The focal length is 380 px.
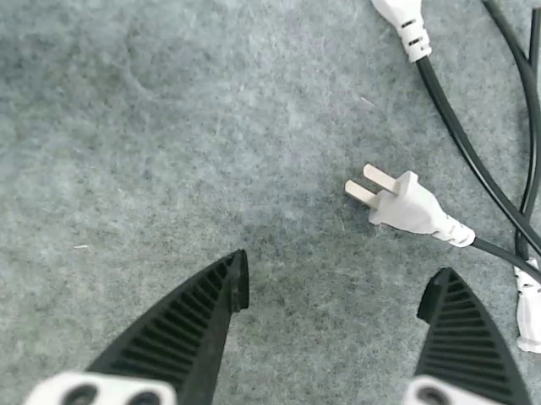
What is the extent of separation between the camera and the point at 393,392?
160mm

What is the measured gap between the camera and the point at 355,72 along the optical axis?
153mm

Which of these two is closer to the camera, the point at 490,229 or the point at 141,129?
the point at 141,129

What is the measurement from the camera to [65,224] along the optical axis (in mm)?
133

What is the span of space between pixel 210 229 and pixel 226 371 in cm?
5.4

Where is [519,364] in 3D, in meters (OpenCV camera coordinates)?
(0.114, 0.075, 0.172)

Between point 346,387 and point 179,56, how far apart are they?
14.3 centimetres

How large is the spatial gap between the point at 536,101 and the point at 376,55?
7.6cm

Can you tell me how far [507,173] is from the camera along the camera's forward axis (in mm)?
169

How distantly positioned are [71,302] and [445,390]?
0.119 meters

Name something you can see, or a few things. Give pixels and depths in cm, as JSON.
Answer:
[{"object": "white plug", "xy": [409, 206], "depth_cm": 13.8}]

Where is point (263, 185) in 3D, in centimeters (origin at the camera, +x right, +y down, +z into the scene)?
(-0.1, -0.5, 14.6)

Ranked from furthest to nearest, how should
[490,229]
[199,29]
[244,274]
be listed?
[490,229], [199,29], [244,274]

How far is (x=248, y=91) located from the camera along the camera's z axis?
0.144m

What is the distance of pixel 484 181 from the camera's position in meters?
0.163

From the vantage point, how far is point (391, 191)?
14.3 centimetres

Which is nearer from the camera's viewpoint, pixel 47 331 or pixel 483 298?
pixel 47 331

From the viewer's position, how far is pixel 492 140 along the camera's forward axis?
16.6 cm
